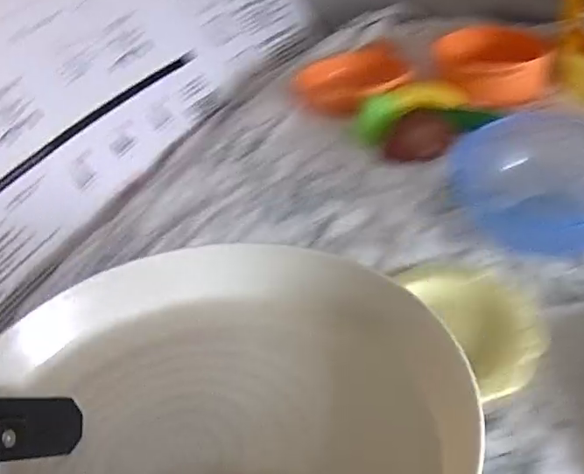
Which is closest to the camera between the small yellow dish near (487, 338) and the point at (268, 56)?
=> The small yellow dish near (487, 338)
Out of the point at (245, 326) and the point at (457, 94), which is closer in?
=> The point at (245, 326)
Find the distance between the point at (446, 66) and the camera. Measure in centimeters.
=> Around 48.3 centimeters
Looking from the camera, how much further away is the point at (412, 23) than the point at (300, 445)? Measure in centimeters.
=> Around 47.2 centimeters
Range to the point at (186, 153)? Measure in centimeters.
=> Around 52.8 centimeters
